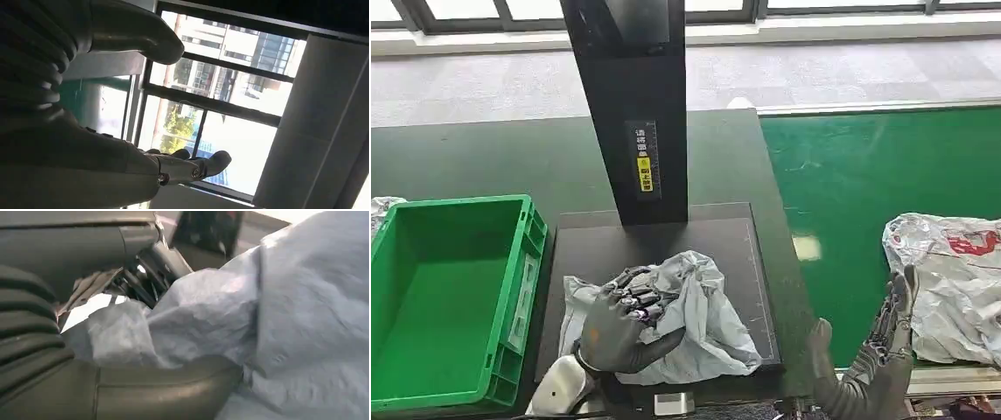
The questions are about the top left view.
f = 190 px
1. How far back from the lens is point x=65, y=76, in centimeters? Leave out the unit.
42.9
